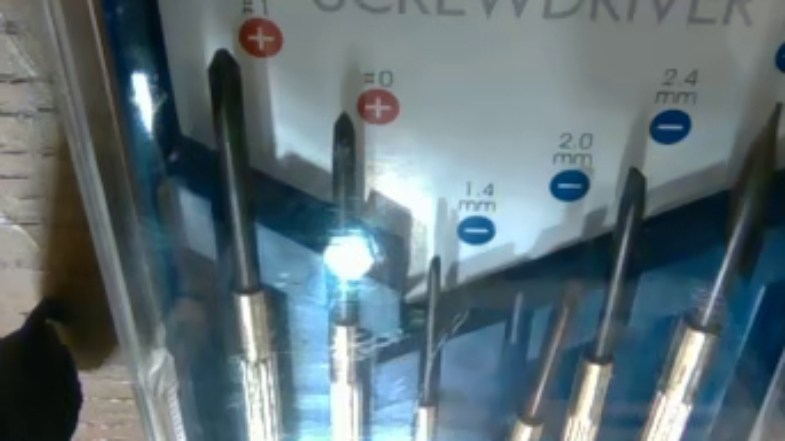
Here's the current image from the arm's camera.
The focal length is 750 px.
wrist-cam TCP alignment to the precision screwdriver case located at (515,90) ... 0.4 inches to the right and 1.7 inches up.
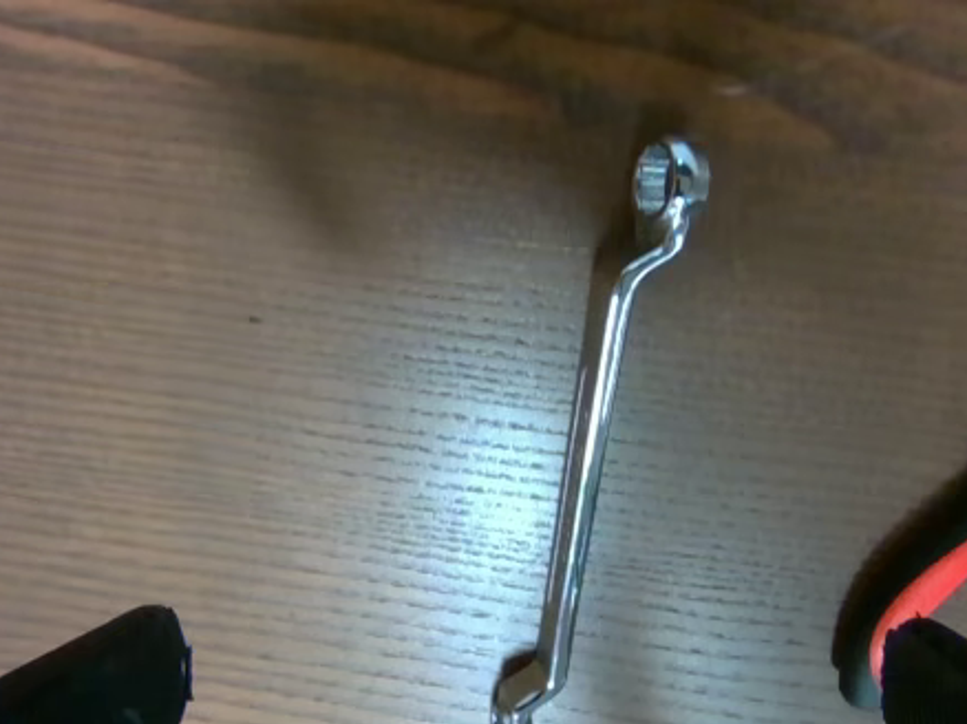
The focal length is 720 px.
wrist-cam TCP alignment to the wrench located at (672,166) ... 1.1 inches to the right and 2.0 inches up.
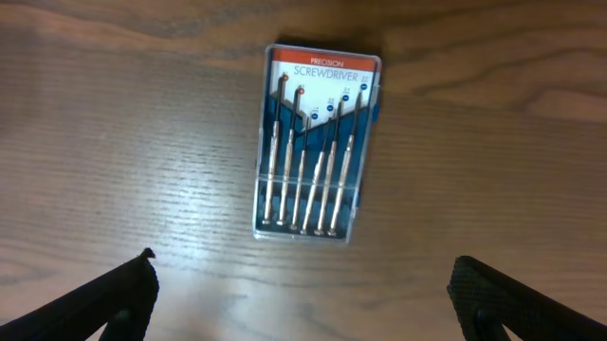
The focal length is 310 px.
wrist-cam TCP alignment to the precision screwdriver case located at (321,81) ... 0.5 inches to the right and 1.6 inches up.
